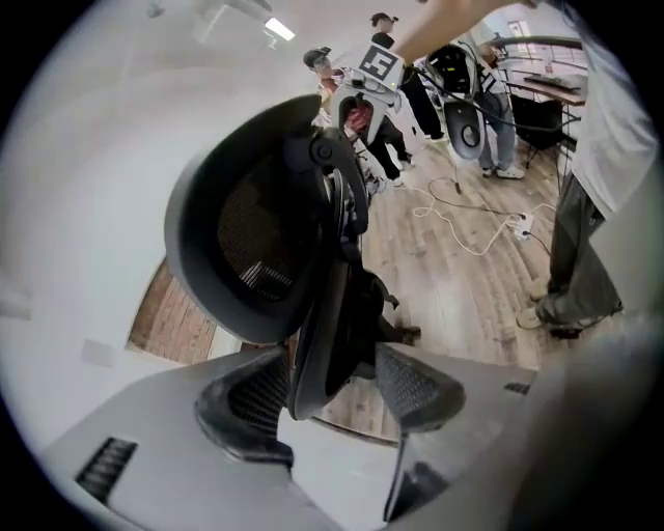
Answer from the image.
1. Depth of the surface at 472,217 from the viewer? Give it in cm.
approx. 101.0 cm
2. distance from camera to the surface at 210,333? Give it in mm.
approx. 1196 mm
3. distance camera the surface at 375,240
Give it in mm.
approx. 1634 mm
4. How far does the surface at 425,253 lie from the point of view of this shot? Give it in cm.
approx. 118.0 cm
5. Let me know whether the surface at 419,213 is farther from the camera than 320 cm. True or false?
false
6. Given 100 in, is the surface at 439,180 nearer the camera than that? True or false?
true
